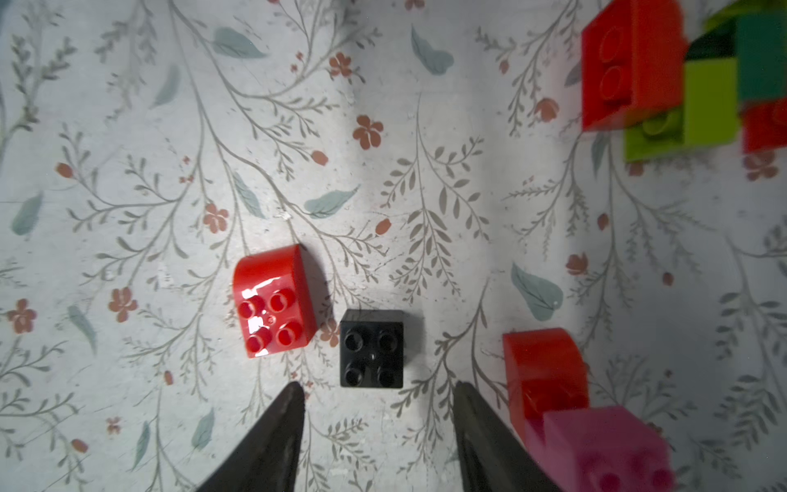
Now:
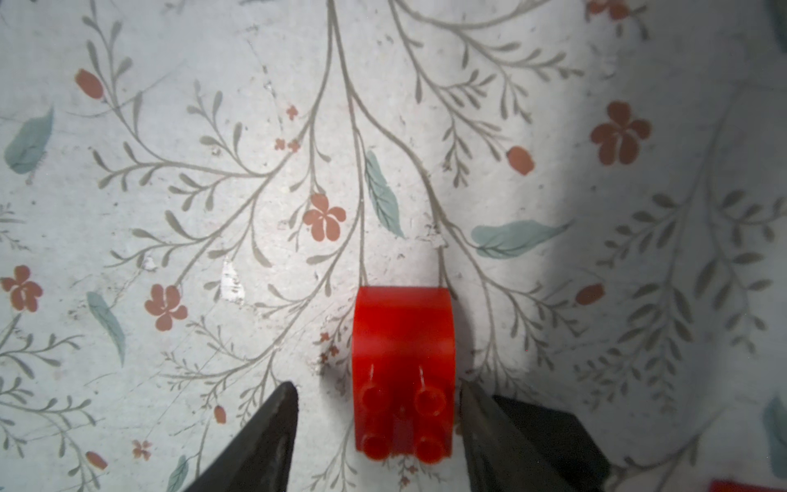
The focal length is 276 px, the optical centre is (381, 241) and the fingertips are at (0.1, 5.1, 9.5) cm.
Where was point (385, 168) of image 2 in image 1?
[245, 179]
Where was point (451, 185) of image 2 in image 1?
[285, 180]
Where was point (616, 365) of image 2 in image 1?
[414, 269]
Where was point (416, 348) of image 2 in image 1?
[269, 275]
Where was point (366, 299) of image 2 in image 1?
[245, 260]
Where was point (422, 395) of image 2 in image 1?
[273, 299]
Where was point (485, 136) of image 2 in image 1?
[297, 149]
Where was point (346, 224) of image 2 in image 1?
[229, 218]
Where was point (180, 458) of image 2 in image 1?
[143, 424]
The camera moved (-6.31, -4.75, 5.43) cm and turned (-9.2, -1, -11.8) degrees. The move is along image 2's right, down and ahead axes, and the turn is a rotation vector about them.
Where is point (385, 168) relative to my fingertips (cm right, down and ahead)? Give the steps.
Match in image 1: (245, 179)
Lens distortion: small
Corrected for the turn = (245, 179) rotated by (9.2, 1, 11.8) degrees = (264, 103)
Disparity in x = 264 - 385 = -121 px
Pixels from centre = 264 - 381 = -117 px
Depth = (focal length * move right - pixels from centre * move ahead) / disparity = (276 * (-6.31) - (-117) * 5.43) / (-121) = (-1741.56 - (-635.31)) / (-121) = -1106.25 / (-121) = 9.1 cm
Right of the camera = (x - centre x) * depth / focal length = (385 - 381) * 9.1 / 276 = 0.1 cm
Down from the camera = (y - centre y) * depth / focal length = (168 - 241) * 9.1 / 276 = -2.4 cm
From the fingertips = (right, down, depth) - fingertips = (0.1, -2.4, 9.1) - (0.1, 5.1, 9.5) = (0.0, -7.5, -0.4) cm
Would closing now pinch that exact spot? no
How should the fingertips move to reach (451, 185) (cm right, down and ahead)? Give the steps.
Match in image 1: (285, 180)
Lens distortion: small
Corrected for the turn = (285, 180) rotated by (9.2, 1, 11.8) degrees = (305, 113)
Disparity in x = 305 - 451 = -146 px
Pixels from centre = 305 - 381 = -76 px
Depth = (focal length * move right - pixels from centre * move ahead) / disparity = (276 * (-6.31) - (-76) * 5.43) / (-146) = (-1741.56 - (-412.68)) / (-146) = -1328.88 / (-146) = 9.1 cm
Right of the camera = (x - centre x) * depth / focal length = (451 - 381) * 9.1 / 276 = 2.3 cm
Down from the camera = (y - centre y) * depth / focal length = (185 - 241) * 9.1 / 276 = -1.8 cm
From the fingertips = (right, down, depth) - fingertips = (2.3, -1.8, 9.1) - (0.1, 5.1, 9.5) = (2.2, -6.9, -0.4) cm
Would closing now pinch that exact spot? no
